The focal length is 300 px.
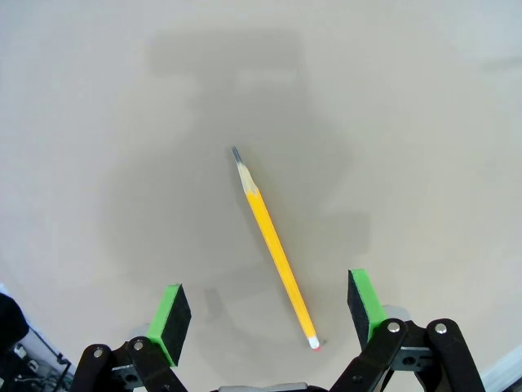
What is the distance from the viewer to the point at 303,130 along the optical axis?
157mm

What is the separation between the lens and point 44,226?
172mm

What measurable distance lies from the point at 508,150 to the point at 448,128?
0.066m

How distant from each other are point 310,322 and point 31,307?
9.68 inches

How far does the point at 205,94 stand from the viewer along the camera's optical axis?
0.148 metres

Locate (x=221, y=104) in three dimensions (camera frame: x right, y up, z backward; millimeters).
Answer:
(-22, 52, -150)

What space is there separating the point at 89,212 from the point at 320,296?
16.5cm

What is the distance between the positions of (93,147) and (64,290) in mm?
124

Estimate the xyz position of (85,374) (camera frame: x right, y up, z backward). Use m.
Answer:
(-0.060, -0.059, -0.076)

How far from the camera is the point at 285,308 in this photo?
199 mm

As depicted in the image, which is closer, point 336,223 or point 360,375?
point 360,375

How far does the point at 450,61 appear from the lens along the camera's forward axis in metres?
0.142

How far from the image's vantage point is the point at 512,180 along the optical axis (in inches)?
6.73

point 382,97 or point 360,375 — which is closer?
point 360,375

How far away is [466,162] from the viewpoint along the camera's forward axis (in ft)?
0.542

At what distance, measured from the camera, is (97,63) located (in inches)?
5.43

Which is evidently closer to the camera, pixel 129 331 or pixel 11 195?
pixel 11 195

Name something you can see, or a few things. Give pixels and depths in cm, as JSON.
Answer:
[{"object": "yellow pencil", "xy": [274, 245], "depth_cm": 17.2}]
